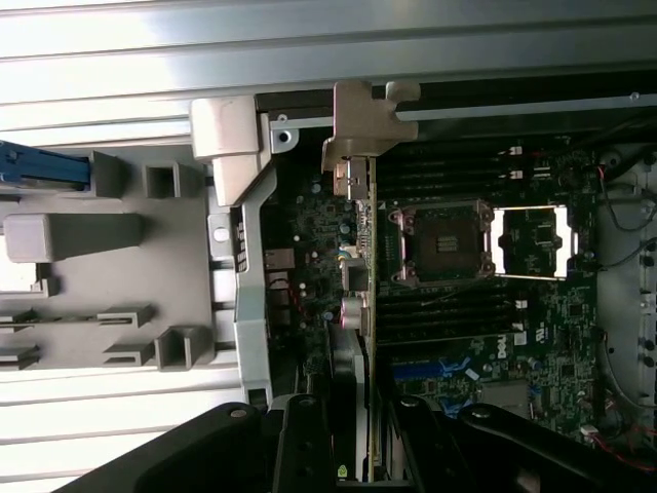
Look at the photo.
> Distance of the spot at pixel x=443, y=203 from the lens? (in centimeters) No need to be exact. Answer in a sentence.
Seen from the camera, the spot at pixel x=443, y=203 lies at a depth of 36 cm.
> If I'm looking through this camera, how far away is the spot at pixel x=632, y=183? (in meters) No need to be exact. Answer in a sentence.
The spot at pixel x=632, y=183 sits 0.39 m from the camera.
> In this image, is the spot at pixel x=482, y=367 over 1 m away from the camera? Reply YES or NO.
NO.
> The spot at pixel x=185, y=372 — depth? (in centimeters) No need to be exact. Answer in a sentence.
The spot at pixel x=185, y=372 sits 40 cm from the camera.
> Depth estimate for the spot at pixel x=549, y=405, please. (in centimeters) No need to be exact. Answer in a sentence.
Looking through the camera, the spot at pixel x=549, y=405 is about 39 cm away.
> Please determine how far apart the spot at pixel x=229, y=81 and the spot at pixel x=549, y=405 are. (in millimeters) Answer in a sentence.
The Euclidean distance from the spot at pixel x=229, y=81 to the spot at pixel x=549, y=405 measures 431 mm.
